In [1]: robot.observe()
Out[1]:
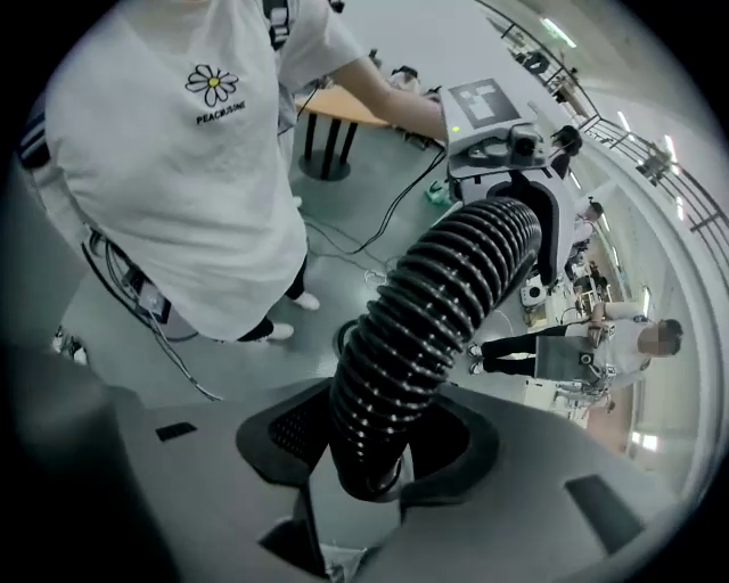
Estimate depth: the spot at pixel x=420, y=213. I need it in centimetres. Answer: Maybe 191 centimeters.
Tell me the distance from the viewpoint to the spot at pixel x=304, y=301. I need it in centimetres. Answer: It's 111 centimeters away.
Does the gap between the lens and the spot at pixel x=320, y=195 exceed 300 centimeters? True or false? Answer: False.
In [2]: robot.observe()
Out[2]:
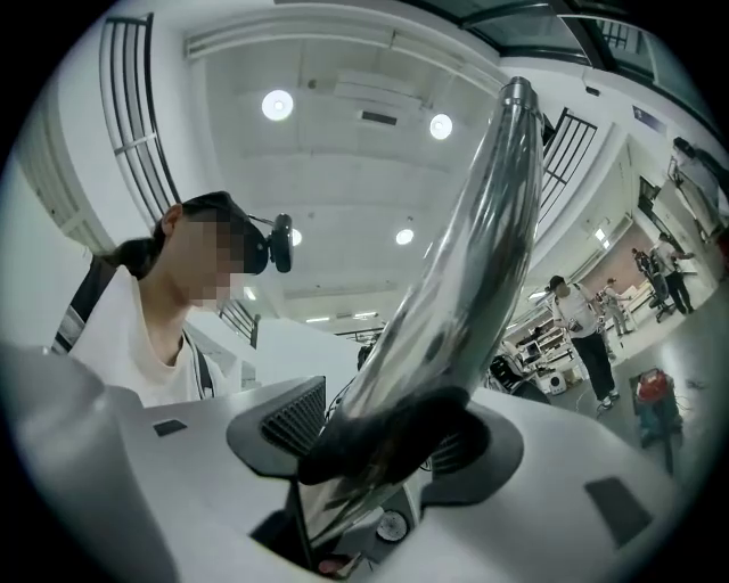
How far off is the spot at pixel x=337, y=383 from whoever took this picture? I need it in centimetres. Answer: Roughly 396 centimeters.
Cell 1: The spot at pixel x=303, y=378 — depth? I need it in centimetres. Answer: I'd estimate 113 centimeters.
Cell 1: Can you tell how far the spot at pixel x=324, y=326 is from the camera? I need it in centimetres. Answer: It's about 123 centimeters away.
